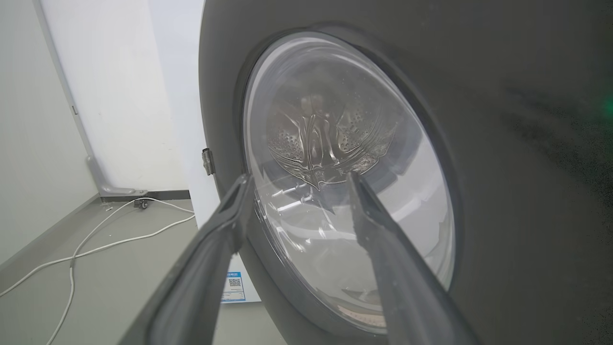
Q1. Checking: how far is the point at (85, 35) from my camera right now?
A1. 0.820 m

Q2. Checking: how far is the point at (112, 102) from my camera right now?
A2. 0.932 m

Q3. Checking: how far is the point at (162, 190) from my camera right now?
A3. 1.125 m

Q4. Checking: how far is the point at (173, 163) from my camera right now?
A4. 1.066 m

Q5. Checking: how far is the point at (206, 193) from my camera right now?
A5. 0.475 m

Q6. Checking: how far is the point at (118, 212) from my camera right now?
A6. 1.056 m

